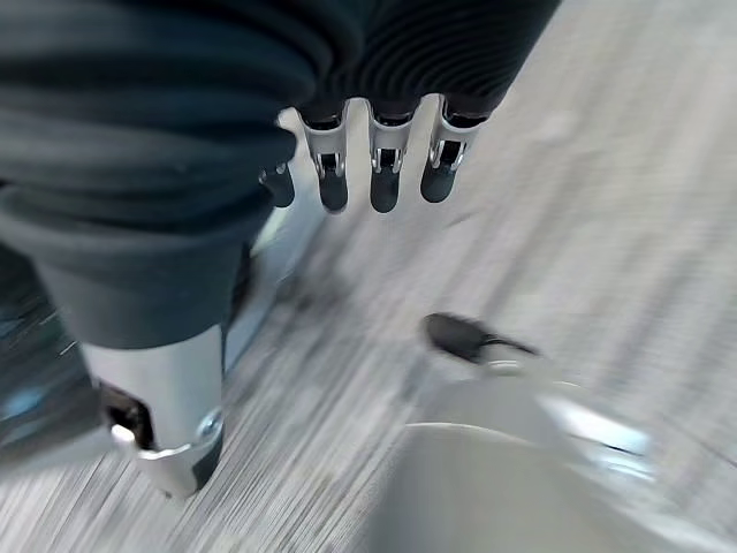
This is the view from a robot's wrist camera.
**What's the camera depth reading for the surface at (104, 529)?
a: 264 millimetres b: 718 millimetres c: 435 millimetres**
b

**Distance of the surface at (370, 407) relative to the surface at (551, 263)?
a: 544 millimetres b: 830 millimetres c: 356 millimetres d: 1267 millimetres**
c

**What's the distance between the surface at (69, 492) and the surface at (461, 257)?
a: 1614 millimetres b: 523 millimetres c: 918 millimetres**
c

